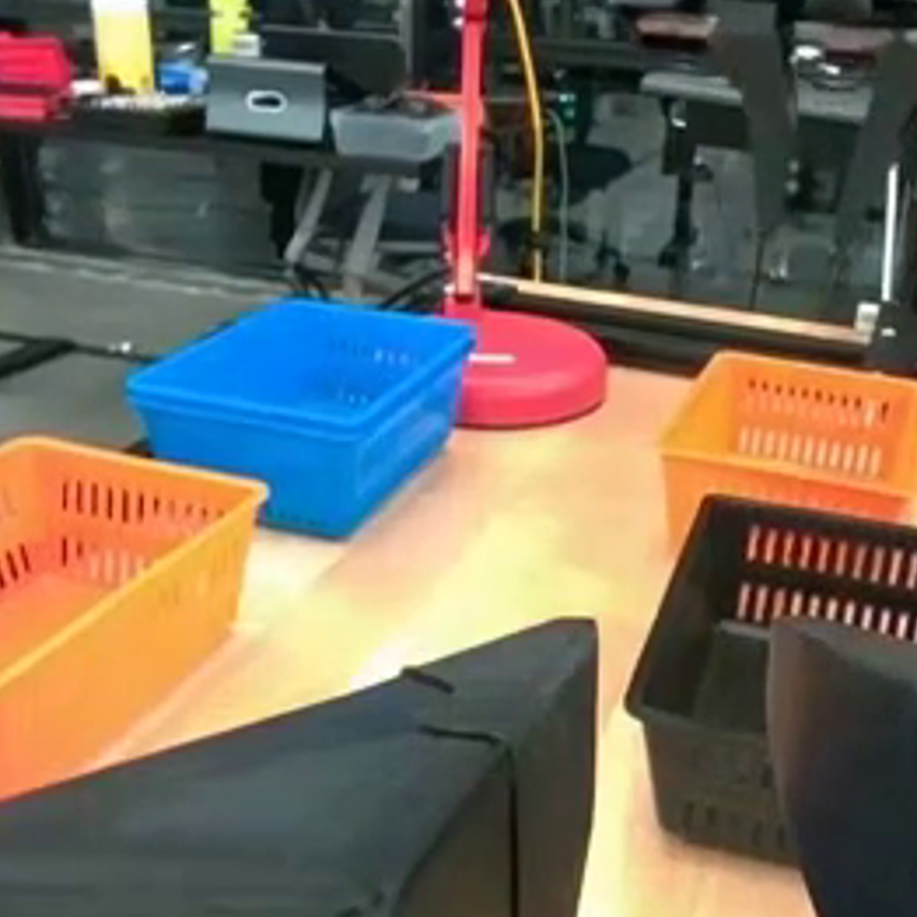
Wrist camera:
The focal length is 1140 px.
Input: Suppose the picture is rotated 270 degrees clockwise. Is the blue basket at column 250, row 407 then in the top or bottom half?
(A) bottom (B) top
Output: (A)
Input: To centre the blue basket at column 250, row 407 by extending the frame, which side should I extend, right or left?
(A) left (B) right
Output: (A)
